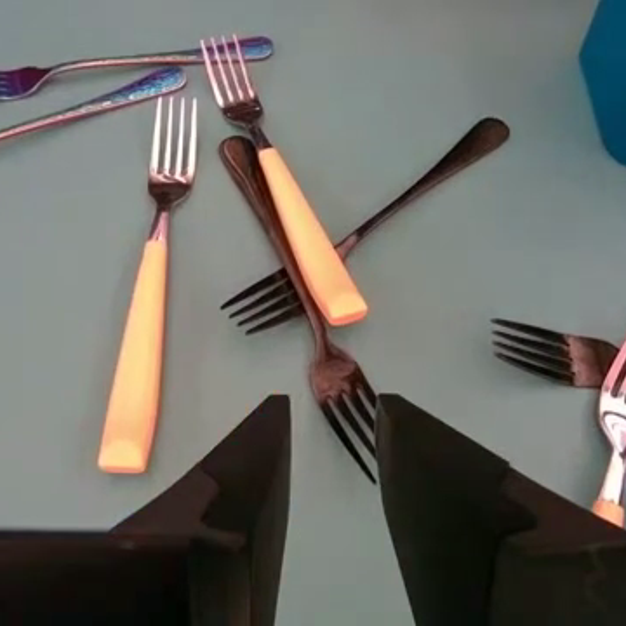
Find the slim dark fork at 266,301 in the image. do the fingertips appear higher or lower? lower
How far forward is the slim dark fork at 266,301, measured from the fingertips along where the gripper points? roughly 6.1 in
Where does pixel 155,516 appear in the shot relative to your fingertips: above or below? below
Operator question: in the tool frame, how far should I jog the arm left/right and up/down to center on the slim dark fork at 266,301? 0.6 in left, then 1.1 in down
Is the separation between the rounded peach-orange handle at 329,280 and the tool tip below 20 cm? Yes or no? yes
